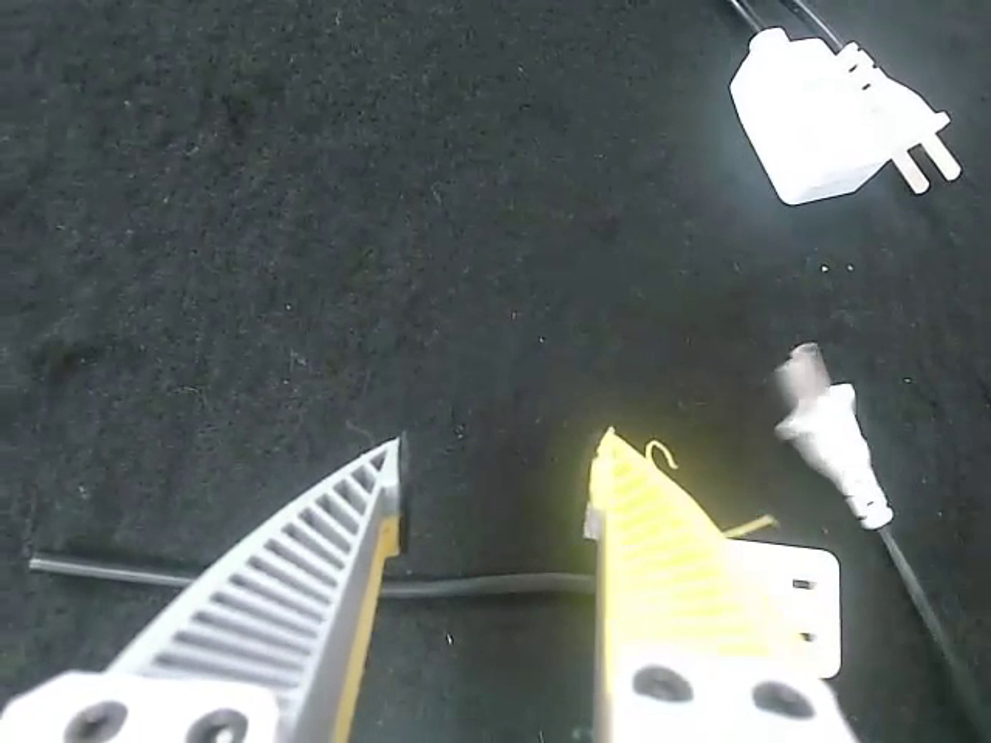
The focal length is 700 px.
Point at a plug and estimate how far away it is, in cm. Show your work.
Pixel: (830, 432)
Endpoints: (778, 367), (887, 496)
Apparent span = sqrt((887 - 778)^2 + (496 - 367)^2) = 169 px
Real span ≈ 4.6 cm
Distance from the camera = focal length * real span / apparent span = 700 * 4.6 / 169 = 19.1 cm
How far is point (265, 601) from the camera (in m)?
0.09
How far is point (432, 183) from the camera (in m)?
0.21
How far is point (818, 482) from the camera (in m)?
0.20
